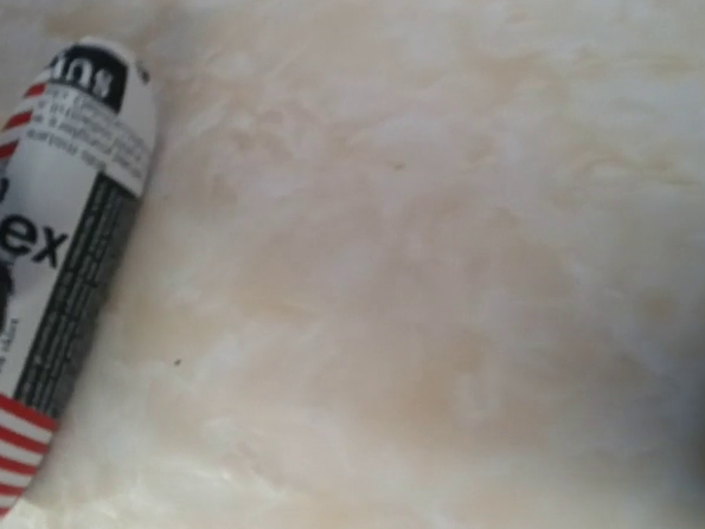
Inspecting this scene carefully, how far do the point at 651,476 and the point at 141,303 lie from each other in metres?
0.167

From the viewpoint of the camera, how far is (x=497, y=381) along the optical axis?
172 mm

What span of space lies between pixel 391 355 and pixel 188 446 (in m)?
0.070

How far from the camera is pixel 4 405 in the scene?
148 mm

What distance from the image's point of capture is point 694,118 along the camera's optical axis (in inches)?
6.95

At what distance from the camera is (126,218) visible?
17.5 centimetres

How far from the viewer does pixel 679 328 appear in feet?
0.545

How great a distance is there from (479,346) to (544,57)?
3.81 inches

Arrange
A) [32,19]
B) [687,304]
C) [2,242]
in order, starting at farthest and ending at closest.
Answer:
[32,19] → [687,304] → [2,242]

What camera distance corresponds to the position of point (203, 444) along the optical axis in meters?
0.181

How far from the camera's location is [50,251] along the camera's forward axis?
5.90 inches

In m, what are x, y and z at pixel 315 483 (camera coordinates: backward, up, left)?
(-0.174, -0.065, 0.011)

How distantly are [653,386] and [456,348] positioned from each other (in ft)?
0.196

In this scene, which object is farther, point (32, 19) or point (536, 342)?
point (32, 19)

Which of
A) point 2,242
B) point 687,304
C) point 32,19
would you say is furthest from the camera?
point 32,19

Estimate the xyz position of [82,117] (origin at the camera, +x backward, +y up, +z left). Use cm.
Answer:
(-15.1, 3.9, 7.2)

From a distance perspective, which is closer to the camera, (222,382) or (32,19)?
(222,382)

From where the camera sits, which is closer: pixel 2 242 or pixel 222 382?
pixel 2 242

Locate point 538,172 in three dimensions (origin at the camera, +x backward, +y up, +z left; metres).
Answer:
(-0.181, 0.029, -0.058)

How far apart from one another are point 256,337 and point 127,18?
13.6 cm

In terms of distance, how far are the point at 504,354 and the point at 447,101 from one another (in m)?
0.082

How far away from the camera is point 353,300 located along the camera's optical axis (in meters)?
0.183

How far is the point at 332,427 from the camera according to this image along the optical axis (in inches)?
6.95
